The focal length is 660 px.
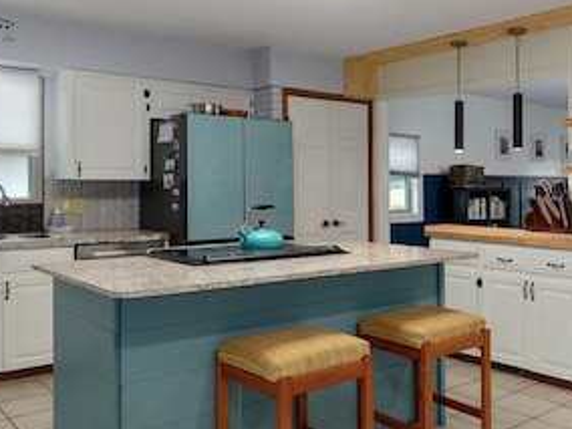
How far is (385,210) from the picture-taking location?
6326 millimetres

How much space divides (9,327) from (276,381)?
283cm

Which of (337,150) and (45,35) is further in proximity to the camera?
(337,150)

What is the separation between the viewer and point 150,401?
2.62m

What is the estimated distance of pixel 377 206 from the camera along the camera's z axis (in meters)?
6.32

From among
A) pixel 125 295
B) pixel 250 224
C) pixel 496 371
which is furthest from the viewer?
pixel 250 224

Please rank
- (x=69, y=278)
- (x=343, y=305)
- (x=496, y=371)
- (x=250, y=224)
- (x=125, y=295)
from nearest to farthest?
(x=125, y=295) < (x=69, y=278) < (x=343, y=305) < (x=496, y=371) < (x=250, y=224)

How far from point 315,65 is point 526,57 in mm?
1934

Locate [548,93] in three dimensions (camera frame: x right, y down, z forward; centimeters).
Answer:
(343, -158, 818)

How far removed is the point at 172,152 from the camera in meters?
5.11

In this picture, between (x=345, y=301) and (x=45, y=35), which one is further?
(x=45, y=35)

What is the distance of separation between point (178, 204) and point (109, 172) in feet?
1.97

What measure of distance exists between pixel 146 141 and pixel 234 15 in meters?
1.31

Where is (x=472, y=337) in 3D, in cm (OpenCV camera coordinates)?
(87, 57, 301)

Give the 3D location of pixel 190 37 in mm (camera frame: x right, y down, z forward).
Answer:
(-763, -1454, 5418)

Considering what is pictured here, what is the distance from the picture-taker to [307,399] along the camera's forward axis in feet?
9.91

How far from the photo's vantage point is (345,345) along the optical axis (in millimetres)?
2604

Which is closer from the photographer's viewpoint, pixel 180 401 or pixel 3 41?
pixel 180 401

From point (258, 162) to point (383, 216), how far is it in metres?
1.57

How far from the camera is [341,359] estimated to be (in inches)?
101

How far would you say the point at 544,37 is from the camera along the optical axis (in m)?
4.75

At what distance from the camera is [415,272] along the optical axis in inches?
137

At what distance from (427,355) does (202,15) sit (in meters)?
3.00
